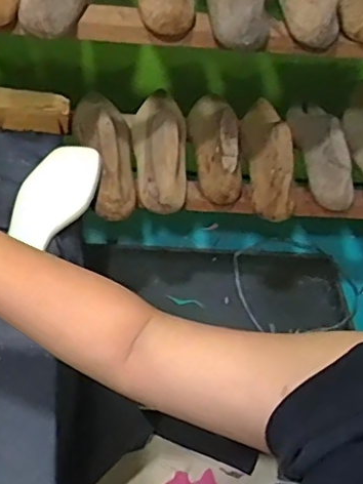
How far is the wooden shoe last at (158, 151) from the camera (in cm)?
79.9
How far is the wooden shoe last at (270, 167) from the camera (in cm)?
79.4
